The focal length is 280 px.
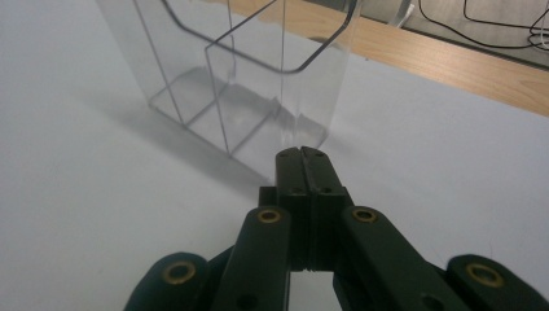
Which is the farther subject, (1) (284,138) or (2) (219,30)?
(2) (219,30)

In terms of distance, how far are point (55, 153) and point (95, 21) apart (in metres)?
0.16

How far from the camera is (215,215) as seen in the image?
16.1cm

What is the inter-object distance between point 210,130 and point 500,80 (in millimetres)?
264

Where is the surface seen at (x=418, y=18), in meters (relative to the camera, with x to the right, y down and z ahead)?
(0.750, -0.706, 1.447)

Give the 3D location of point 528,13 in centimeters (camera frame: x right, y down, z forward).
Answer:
(130.6, -72.5, 143.9)

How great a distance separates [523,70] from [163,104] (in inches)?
12.75

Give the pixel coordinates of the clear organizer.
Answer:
[246,83]

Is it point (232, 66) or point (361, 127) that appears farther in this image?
point (361, 127)

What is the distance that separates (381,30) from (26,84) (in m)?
0.33

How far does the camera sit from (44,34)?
0.872ft

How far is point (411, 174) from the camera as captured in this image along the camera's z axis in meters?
0.18

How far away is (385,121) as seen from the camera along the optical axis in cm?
20.3

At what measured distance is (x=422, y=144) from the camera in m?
0.19

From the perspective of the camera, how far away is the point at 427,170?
7.06 inches

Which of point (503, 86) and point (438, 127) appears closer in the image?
point (438, 127)

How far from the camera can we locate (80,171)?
0.18 metres

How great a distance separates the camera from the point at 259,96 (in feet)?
0.44
